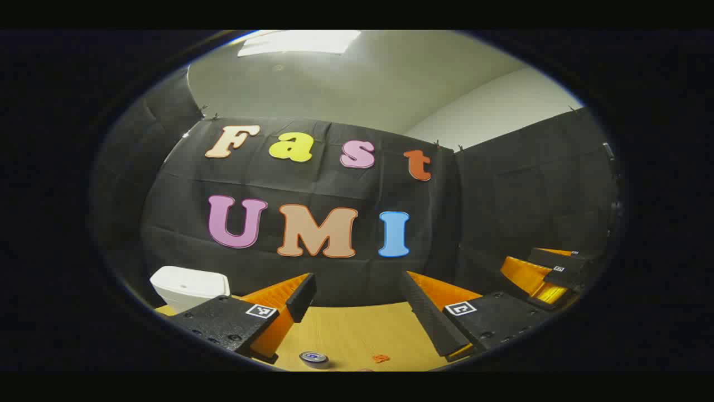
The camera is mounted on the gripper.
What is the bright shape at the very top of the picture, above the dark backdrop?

a ceiling light

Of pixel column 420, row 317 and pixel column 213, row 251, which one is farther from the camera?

Pixel column 213, row 251

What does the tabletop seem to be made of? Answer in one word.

Wood

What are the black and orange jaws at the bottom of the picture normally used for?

They are used for gripping and picking up objects.

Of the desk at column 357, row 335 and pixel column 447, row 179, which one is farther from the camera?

Pixel column 447, row 179

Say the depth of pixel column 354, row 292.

73.1cm

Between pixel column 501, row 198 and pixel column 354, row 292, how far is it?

86.1cm

